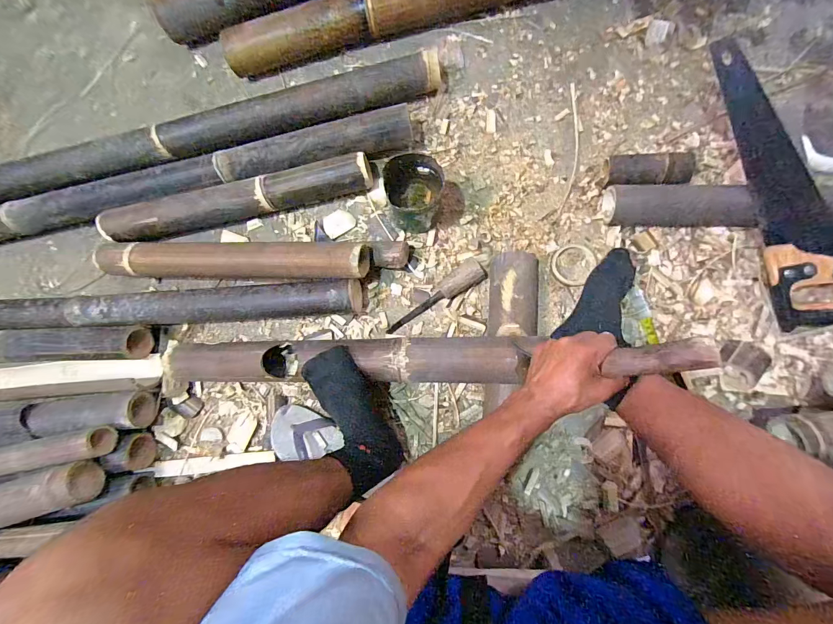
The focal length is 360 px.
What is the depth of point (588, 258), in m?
0.63
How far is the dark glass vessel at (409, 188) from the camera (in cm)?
63.8
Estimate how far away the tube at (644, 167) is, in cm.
61.3
